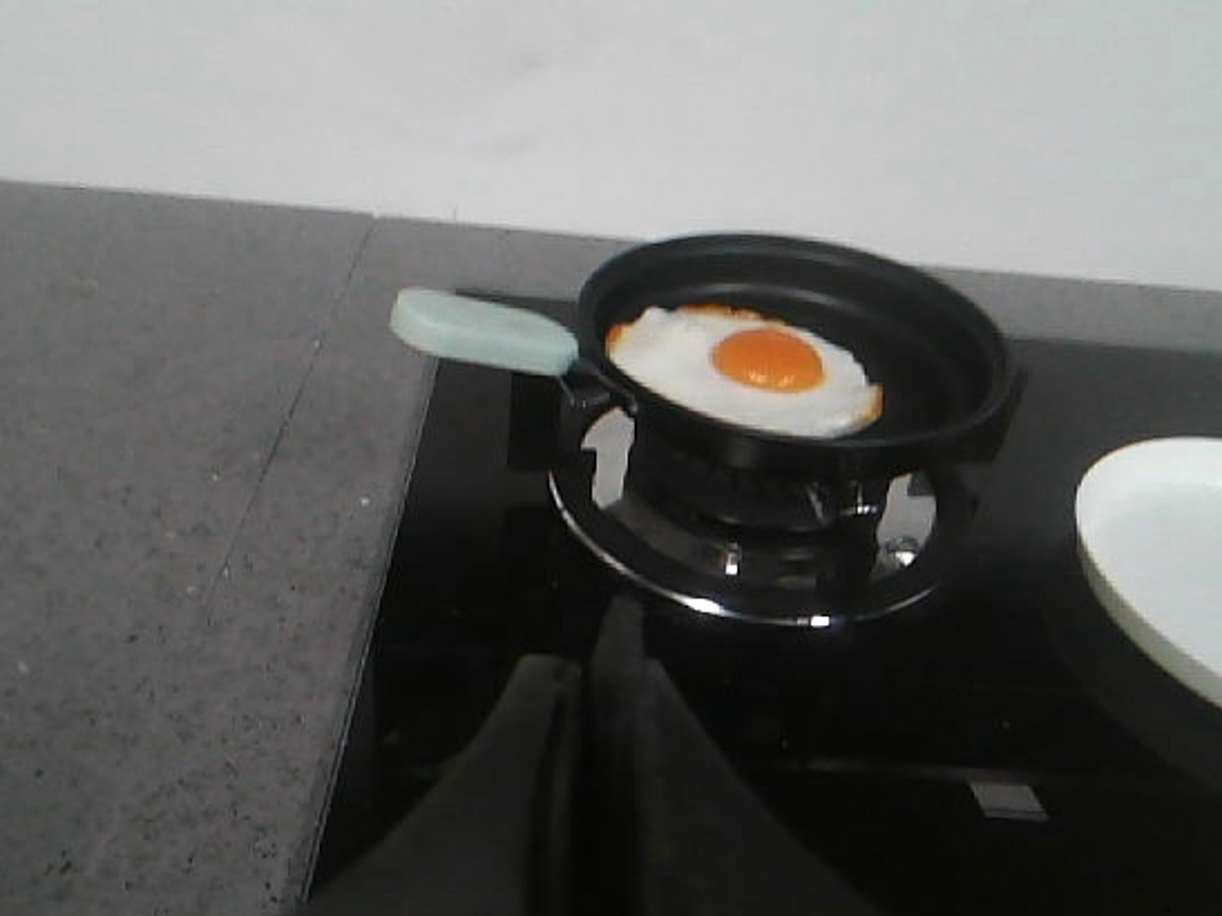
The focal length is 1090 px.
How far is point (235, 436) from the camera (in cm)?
47.8
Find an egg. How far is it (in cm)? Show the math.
Location: (749, 369)
Edges: (618, 326), (879, 413)
Apparent size = √((879 − 618)² + (413 − 326)²) = 275 px
Real size ≈ 10.6 cm
Distance from the camera = focal length × real size / apparent size = 1090 × 10.6 / 275 = 42.0 cm
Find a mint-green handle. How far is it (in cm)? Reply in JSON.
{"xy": [447, 325], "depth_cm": 33.4}
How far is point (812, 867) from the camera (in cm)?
7.9
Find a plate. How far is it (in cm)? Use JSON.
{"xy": [1196, 526], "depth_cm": 46.9}
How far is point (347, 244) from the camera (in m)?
0.642
